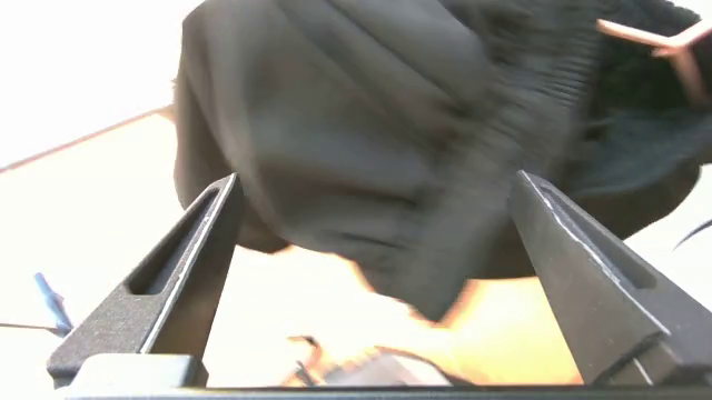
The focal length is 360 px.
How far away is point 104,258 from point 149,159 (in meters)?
0.34

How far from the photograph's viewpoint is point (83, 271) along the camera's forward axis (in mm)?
1024

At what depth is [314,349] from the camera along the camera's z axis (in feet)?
3.65

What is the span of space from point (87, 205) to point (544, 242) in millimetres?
1308

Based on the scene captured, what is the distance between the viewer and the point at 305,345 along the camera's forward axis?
110.6cm

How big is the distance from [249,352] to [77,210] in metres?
0.67

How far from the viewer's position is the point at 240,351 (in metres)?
1.07

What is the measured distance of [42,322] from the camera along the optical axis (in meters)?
0.96

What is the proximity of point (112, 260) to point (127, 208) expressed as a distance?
164mm

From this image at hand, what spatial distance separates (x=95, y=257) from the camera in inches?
41.12

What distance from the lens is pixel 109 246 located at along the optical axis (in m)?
1.06

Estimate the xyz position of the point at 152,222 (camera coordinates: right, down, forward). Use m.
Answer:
(-0.621, 0.070, 1.115)

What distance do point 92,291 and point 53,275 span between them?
11.6 centimetres

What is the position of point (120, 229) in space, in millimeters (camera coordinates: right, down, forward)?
(-705, 88, 1087)

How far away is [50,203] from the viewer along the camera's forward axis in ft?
3.51

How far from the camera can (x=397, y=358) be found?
88.7 cm

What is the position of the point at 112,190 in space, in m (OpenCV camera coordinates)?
(-0.752, -0.031, 1.122)
